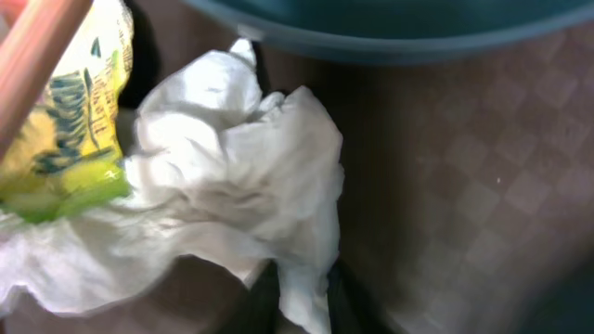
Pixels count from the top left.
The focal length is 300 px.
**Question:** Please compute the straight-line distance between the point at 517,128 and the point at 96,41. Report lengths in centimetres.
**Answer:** 15.3 cm

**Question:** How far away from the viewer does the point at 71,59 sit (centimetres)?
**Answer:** 10.3 cm

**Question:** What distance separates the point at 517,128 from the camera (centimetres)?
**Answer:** 10.8 cm

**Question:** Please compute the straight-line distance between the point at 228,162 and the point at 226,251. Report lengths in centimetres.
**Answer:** 2.9 cm

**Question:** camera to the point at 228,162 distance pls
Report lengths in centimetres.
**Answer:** 9.7 cm

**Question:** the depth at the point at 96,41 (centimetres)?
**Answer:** 10.5 cm

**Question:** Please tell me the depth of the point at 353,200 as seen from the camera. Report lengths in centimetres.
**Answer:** 10.9 cm

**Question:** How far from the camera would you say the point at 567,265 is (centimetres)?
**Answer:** 10.3 cm

